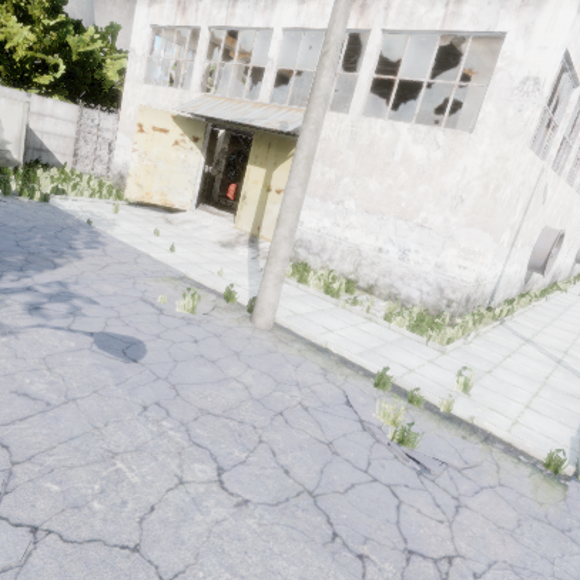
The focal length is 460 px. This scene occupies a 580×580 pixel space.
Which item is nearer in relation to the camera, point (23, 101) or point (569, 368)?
point (569, 368)

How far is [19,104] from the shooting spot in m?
19.5

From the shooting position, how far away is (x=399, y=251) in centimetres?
1454

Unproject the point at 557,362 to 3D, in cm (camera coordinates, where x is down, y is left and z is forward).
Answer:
(199, -729, 1308)

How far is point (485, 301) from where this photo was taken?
16.1 metres

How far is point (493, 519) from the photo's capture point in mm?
5648

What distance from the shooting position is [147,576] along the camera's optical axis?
366cm

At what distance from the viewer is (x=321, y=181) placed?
1601 cm

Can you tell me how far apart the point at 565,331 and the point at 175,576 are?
1757 centimetres

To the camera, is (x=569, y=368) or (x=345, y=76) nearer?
(x=569, y=368)

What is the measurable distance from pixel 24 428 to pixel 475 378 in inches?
342

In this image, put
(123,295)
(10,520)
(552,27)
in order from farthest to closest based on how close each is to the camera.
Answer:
(552,27)
(123,295)
(10,520)

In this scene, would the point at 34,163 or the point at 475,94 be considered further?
the point at 34,163

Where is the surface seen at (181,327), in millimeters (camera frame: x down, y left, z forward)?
(708, 2098, 8619)

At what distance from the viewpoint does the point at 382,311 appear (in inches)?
513

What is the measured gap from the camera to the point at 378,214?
1487 centimetres

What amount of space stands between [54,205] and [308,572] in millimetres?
15752

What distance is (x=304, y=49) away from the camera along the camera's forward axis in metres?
26.9

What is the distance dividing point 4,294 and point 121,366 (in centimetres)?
314

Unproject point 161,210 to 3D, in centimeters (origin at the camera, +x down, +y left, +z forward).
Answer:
(-374, 606, 2093)

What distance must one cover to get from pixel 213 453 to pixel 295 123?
40.7 ft

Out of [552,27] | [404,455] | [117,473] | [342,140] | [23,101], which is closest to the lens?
[117,473]

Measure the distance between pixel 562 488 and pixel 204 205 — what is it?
64.0ft
